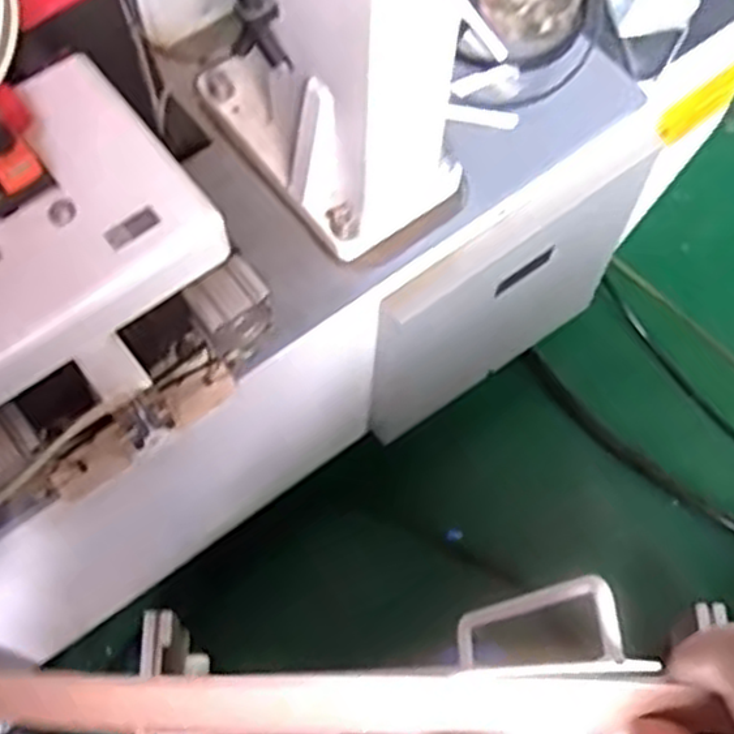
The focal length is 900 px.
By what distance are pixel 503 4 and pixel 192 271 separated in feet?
1.991

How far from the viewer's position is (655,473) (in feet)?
5.054

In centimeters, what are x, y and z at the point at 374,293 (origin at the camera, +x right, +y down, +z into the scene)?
(0.8, -8.1, 102.3)

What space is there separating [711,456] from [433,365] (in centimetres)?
53.5

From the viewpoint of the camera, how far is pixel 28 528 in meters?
0.925

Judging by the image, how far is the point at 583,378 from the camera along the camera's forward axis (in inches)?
59.77

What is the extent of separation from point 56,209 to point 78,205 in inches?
0.76

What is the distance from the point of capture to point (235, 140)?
1.059m

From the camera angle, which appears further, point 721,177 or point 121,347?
point 721,177

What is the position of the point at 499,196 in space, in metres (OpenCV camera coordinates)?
(0.152, -0.195, 1.066)

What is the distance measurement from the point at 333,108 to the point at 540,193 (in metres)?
0.300

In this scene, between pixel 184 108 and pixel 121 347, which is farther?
pixel 184 108

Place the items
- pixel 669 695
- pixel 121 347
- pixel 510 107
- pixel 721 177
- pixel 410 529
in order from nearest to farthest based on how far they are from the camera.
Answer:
pixel 669 695
pixel 121 347
pixel 510 107
pixel 410 529
pixel 721 177

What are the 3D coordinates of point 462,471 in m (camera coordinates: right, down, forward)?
(0.154, 0.171, 1.476)

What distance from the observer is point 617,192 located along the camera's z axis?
1155 millimetres

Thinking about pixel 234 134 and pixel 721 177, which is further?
pixel 721 177

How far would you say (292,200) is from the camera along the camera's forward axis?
1007 millimetres

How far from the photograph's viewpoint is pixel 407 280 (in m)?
1.052

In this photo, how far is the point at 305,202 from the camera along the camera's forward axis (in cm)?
98.6

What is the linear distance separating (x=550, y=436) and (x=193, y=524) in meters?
0.599

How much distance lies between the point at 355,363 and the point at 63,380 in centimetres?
42.4

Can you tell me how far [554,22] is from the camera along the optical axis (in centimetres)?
111.8

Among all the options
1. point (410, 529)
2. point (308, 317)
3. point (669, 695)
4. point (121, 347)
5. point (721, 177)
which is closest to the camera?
point (669, 695)
